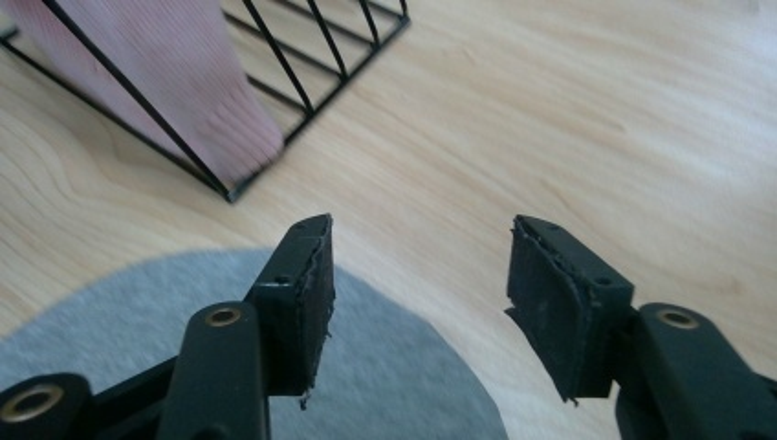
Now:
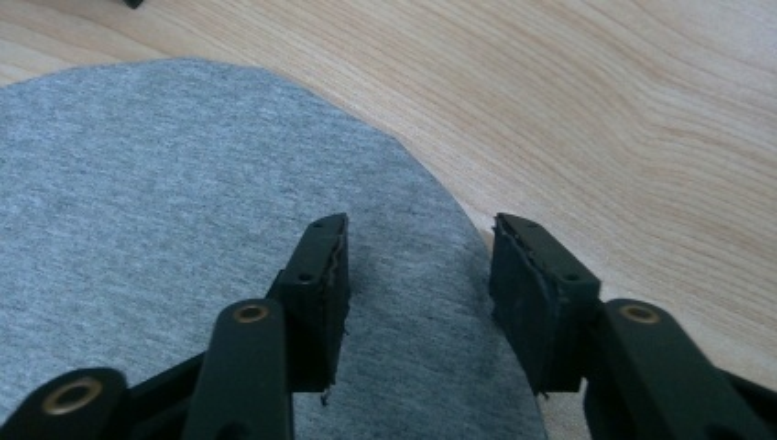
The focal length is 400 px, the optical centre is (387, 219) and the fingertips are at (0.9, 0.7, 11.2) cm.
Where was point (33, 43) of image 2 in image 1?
[153, 226]
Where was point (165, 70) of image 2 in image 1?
[258, 259]
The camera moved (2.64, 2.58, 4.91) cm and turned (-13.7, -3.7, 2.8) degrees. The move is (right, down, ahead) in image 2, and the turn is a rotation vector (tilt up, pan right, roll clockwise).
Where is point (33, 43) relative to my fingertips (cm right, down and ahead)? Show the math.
In image 1: (153, 226)
Lens distortion: small
With the camera's turn undone = (153, 226) rotated by (13.7, 3.7, -2.8) degrees = (180, 141)
Parallax in x = 180 − 33 = 147 px
Pixels from centre = 180 − 387 = -207 px
Depth = (focal length × move right − pixels from centre × move ahead) / parallax = (400 × 2.64 − (-207) × 4.91) / 147 = (1056 − (-1016.37)) / 147 = 2072.37 / 147 = 14.1 cm
Right of the camera ≈ -12.6 cm
Down from the camera ≈ -6.3 cm
From the fingertips = (right, down, depth) − fingertips = (-12.6, -6.3, 14.1) − (0.9, 0.7, 11.2) = (-13.5, -7.0, 2.9) cm
Between the fingers? no
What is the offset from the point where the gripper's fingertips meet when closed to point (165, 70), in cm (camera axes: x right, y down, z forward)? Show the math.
In image 1: (258, 259)
Lens distortion: small
With the camera's turn undone = (258, 259) rotated by (13.7, 3.7, -2.8) degrees = (285, 169)
Parallax in x = 285 − 165 = 120 px
Pixels from centre = 285 − 387 = -102 px
Depth = (focal length × move right − pixels from centre × move ahead) / parallax = (400 × 2.64 − (-102) × 4.91) / 120 = (1056 − (-500.82)) / 120 = 1556.82 / 120 = 13.0 cm
Right of the camera = (x − centre x) × depth / focal length = (165 − 387) × 13.0 / 400 = -7.2 cm
Down from the camera = (y − centre y) × depth / focal length = (70 − 219) × 13.0 / 400 = -4.8 cm
From the fingertips = (right, down, depth) − fingertips = (-7.2, -4.8, 13.0) − (0.9, 0.7, 11.2) = (-8.1, -5.5, 1.8) cm
Between the fingers? no
